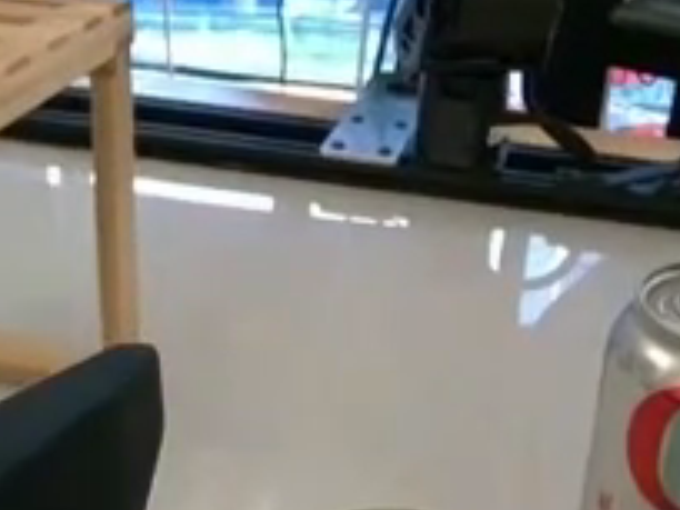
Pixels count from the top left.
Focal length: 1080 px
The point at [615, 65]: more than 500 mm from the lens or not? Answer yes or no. Yes.
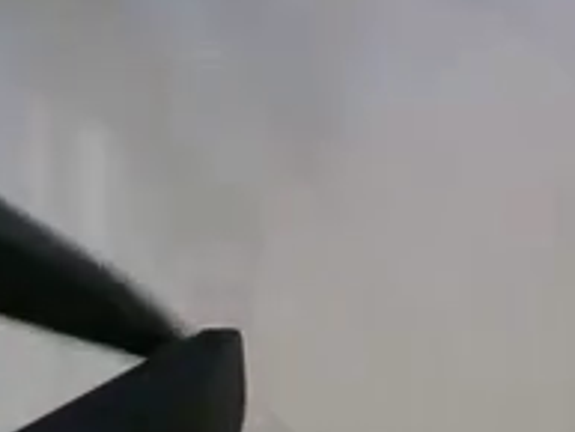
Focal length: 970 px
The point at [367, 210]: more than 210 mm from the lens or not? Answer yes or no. Yes.
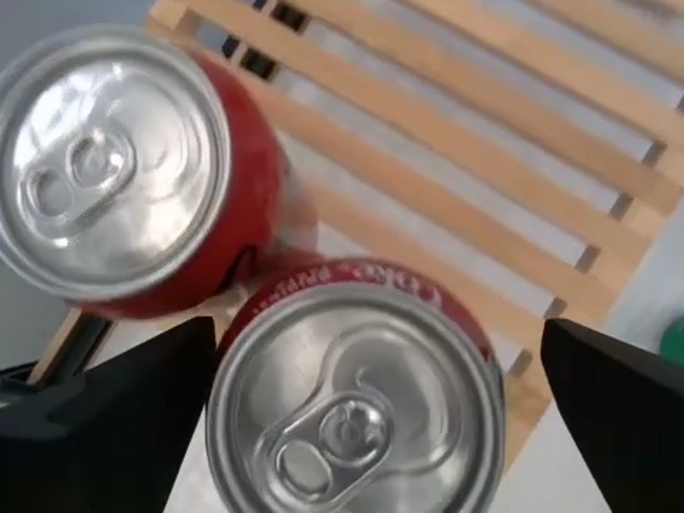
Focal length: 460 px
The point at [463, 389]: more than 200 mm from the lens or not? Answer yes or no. No.
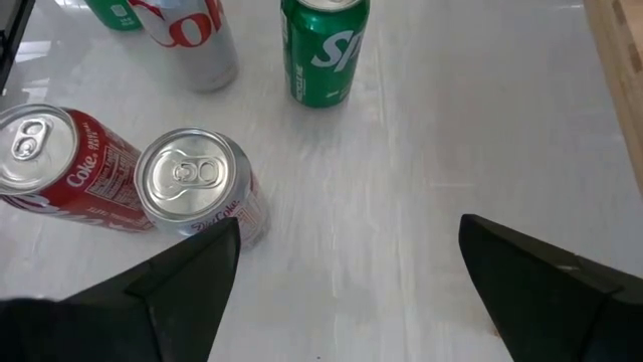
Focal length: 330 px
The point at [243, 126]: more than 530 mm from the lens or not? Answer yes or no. No.
